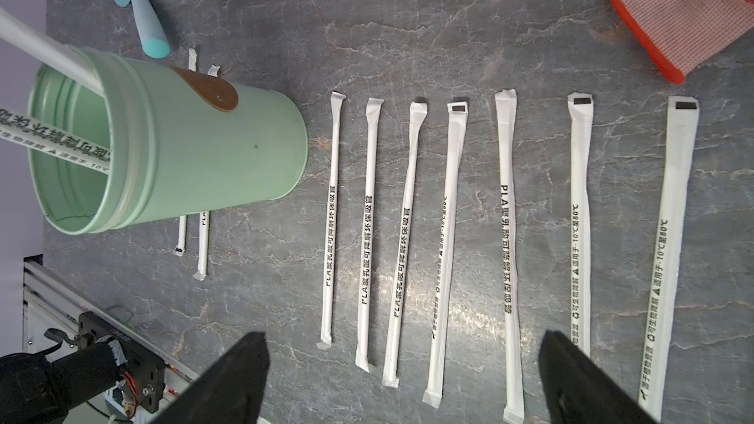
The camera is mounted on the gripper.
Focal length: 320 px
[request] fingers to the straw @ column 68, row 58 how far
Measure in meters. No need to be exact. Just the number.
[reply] 0.21
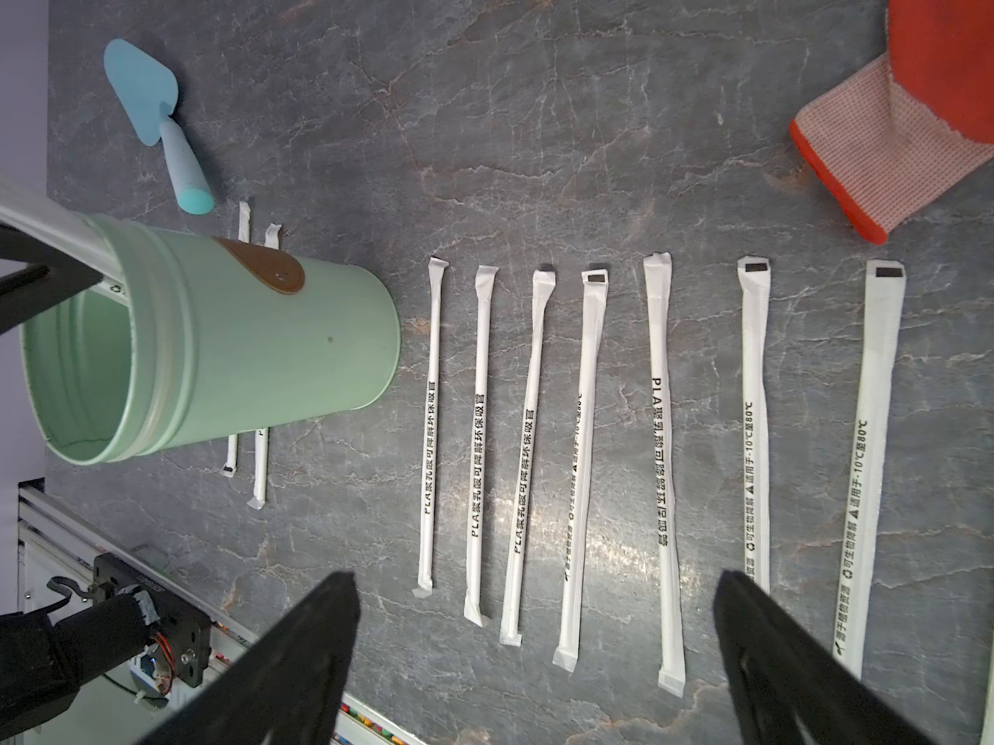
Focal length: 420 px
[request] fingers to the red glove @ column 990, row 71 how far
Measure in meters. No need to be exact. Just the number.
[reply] 0.26
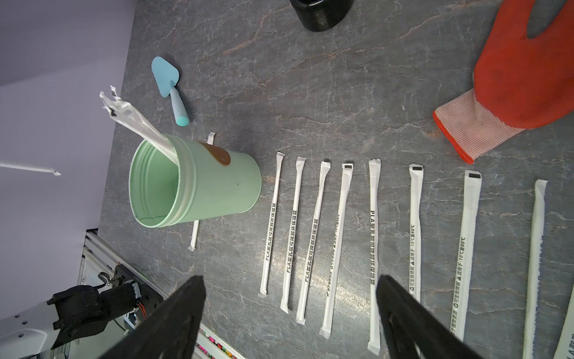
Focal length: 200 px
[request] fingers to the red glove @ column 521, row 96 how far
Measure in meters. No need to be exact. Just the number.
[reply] 0.29
